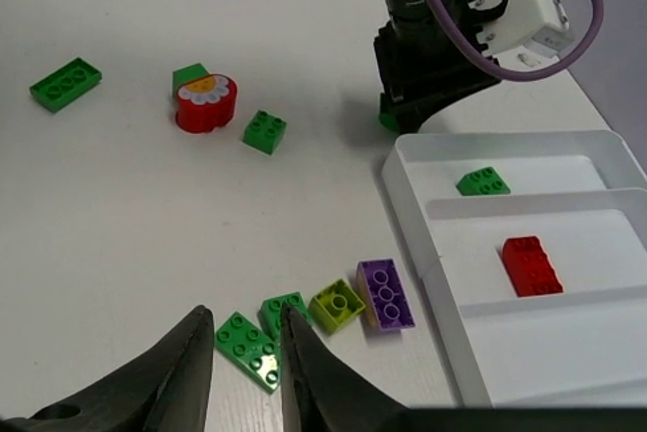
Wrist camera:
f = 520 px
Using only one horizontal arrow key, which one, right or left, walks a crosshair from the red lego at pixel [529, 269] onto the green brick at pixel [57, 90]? left
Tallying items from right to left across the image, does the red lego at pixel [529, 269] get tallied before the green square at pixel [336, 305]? yes
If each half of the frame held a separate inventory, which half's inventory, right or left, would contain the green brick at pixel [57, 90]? left
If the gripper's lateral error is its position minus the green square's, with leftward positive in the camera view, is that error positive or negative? positive
